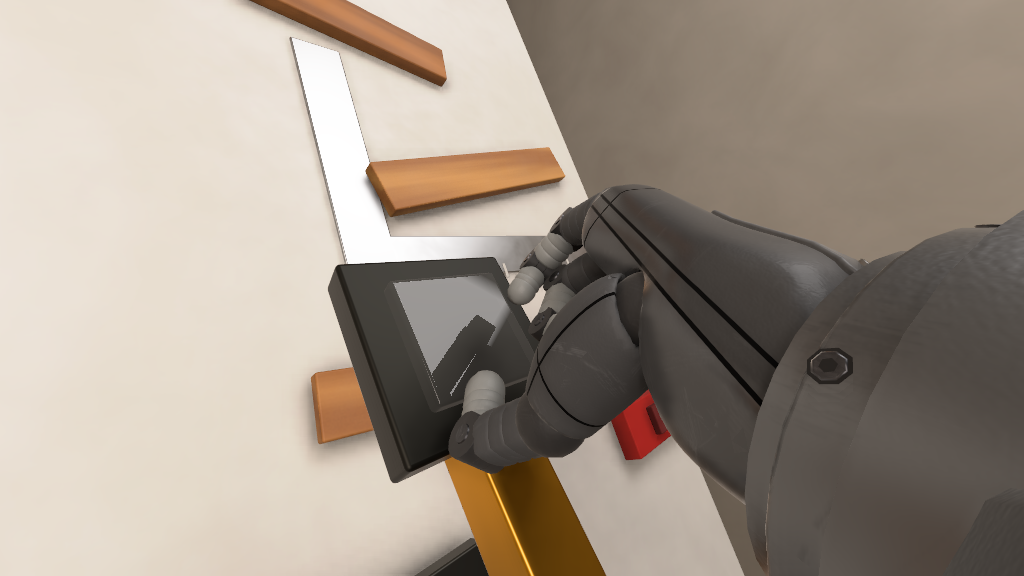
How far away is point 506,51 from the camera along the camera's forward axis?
669 millimetres

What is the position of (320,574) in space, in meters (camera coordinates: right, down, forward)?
(-0.125, 0.187, 0.249)

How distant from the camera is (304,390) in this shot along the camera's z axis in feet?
0.929

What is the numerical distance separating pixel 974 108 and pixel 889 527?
1749mm

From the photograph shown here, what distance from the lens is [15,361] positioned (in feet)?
0.673

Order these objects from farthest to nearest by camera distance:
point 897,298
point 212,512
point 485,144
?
point 485,144 > point 212,512 > point 897,298

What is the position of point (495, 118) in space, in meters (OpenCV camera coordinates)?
(-0.025, -0.253, 0.570)

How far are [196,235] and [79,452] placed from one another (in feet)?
0.480

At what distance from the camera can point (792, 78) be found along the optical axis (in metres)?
1.379

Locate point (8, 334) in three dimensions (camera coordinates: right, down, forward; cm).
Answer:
(-27.4, 2.5, 20.7)

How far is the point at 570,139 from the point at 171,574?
2200 mm

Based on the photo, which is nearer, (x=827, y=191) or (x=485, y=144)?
(x=485, y=144)

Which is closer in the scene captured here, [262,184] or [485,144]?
[262,184]

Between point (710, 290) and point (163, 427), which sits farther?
point (163, 427)

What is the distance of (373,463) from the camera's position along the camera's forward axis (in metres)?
0.293

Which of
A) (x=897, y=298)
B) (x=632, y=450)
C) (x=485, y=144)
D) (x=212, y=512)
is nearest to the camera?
(x=897, y=298)

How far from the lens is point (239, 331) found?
0.893 feet

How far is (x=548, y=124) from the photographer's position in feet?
2.173

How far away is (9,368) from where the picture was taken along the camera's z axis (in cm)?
20.3

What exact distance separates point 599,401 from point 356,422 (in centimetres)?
25.4

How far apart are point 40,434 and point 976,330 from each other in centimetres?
34.1

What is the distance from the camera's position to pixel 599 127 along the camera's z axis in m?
1.973

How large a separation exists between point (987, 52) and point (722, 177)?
71.4cm
